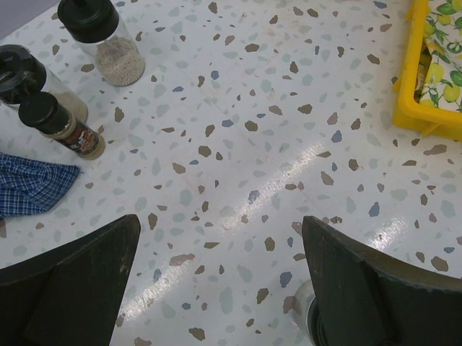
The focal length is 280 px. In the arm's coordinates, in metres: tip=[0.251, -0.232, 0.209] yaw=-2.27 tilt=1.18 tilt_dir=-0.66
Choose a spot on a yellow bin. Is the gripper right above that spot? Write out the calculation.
Yellow bin: at (429, 120)
Where the gripper would land: (242, 250)
Gap right in the picture ≈ 0.211 m
Gap up in the picture ≈ 0.131 m
Picture right, in the arm's axes = (cos(yaw), sin(yaw)) = (cos(-2.27), sin(-2.27)) = (-0.644, -0.765)
Picture up, in the arm's axes = (-sin(yaw), cos(yaw)) = (0.765, -0.644)
Move = gap right × picture right + gap up × picture up = 0.211 × (-0.644, -0.765) + 0.131 × (0.765, -0.644) = (-0.036, -0.246) m
New position = tip + move = (0.251, -0.232) + (-0.036, -0.246) = (0.215, -0.478) m
Distance to move = √((-0.036)² + (-0.246)²) = 0.249 m
Lined up (within 0.02 m)? 0.249 ≥ 0.02, so no
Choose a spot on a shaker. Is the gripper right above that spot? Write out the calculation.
Shaker: at (94, 23)
Where the gripper would land: (242, 250)
Gap right in the picture ≈ -0.159 m
Gap up in the picture ≈ 0.242 m
Picture right, in the arm's axes = (cos(yaw), sin(yaw)) = (cos(-2.27), sin(-2.27)) = (-0.644, -0.765)
Picture up, in the arm's axes = (-sin(yaw), cos(yaw)) = (0.765, -0.644)
Move = gap right × picture right + gap up × picture up = -0.159 × (-0.644, -0.765) + 0.242 × (0.765, -0.644) = (0.288, -0.034) m
New position = tip + move = (0.251, -0.232) + (0.288, -0.034) = (0.539, -0.266) m
Distance to move = √(0.288² + (-0.034)²) = 0.290 m
Lined up (within 0.02 m)? 0.290 ≥ 0.02, so no
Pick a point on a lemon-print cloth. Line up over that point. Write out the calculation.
Lemon-print cloth: at (443, 25)
Where the gripper would land: (242, 250)
Gap right in the picture ≈ 0.276 m
Gap up in the picture ≈ 0.286 m
Picture right, in the arm's axes = (cos(yaw), sin(yaw)) = (cos(-2.27), sin(-2.27)) = (-0.644, -0.765)
Picture up, in the arm's axes = (-sin(yaw), cos(yaw)) = (0.765, -0.644)
Move = gap right × picture right + gap up × picture up = 0.276 × (-0.644, -0.765) + 0.286 × (0.765, -0.644) = (0.041, -0.395) m
New position = tip + move = (0.251, -0.232) + (0.041, -0.395) = (0.292, -0.627) m
Distance to move = √(0.041² + (-0.395)²) = 0.397 m
Lined up to begin with (within 0.02 m)? 0.397 ≥ 0.02, so no
